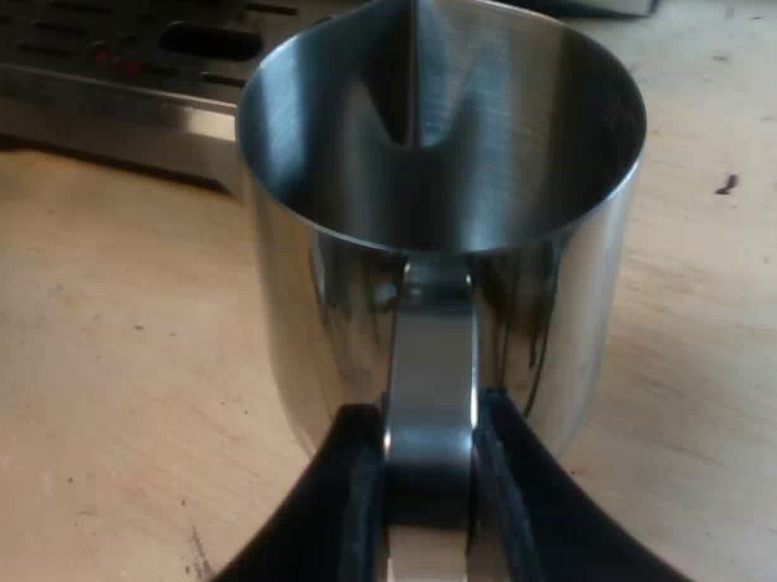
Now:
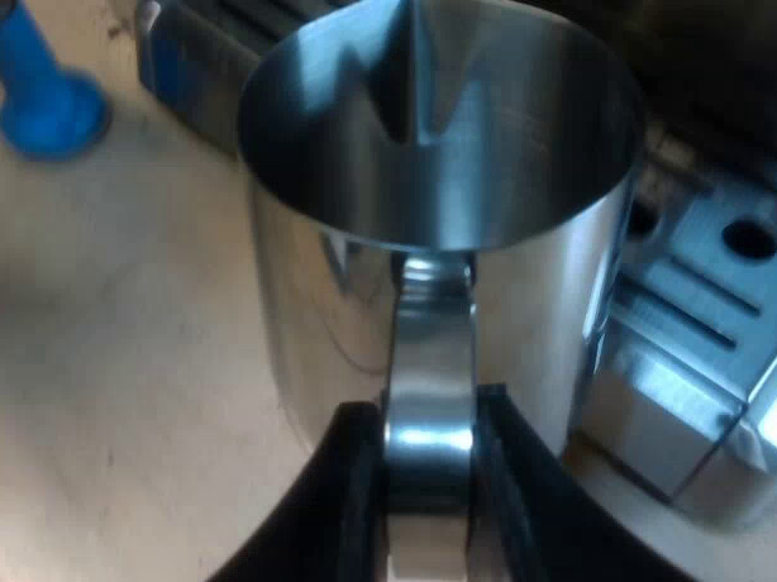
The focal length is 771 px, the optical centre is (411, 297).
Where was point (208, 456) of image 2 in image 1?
[23, 355]
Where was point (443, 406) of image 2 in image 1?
moved
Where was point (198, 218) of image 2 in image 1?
out of view
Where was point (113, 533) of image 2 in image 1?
out of view
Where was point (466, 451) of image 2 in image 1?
moved
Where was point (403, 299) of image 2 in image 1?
moved
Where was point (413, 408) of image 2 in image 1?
moved
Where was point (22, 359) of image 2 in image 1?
out of view
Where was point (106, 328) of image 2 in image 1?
out of view
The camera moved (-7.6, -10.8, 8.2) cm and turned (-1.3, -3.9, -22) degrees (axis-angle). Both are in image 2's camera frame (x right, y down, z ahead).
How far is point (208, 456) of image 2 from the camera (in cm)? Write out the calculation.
Same point in image 1: (23, 355)
Lens distortion: small
Corrected for the turn = (23, 355) rotated by (1.3, 3.9, 22) degrees = (95, 201)
Parallax in y = 201 - 456 = -255 px
Pixels from centre = 201 - 297 = -96 px
Depth = (focal length · move down - pixels from centre · move ahead) / parallax = (771 · (-10.8) - (-96) · 8.2) / (-255) = (-8326.8 - (-787.2)) / (-255) = -7539.6 / (-255) = 29.6 cm
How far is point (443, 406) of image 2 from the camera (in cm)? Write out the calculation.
Same point in image 1: it moved, so can't triangulate
Depth ≈ 10.6 cm
